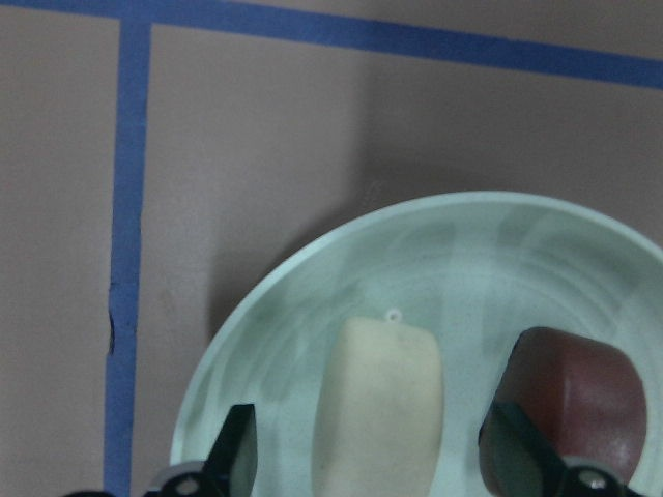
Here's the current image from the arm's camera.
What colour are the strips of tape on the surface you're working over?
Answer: The strips of tape are blue.
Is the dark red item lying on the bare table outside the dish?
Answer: No, the dark red item is inside the dish.
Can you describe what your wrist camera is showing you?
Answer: I see a round, pale green dish on a greyish-brown surface marked with strips of blue tape. Inside the dish are a cream-coloured rounded block and a dark red rounded item. The dark tips of my gripper show at the bottom of the view.
Is the green plate at 270,342 or the cream bun at 377,399 the nearer one?
Answer: the cream bun
how much further back is the surface at 399,128 compared to the surface at 447,198
Answer: ~0.022 m
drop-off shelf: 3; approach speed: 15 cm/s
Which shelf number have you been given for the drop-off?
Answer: Shelf 3.
Give me the range from the camera to the surface at 459,383.
Answer: ~0.180 m
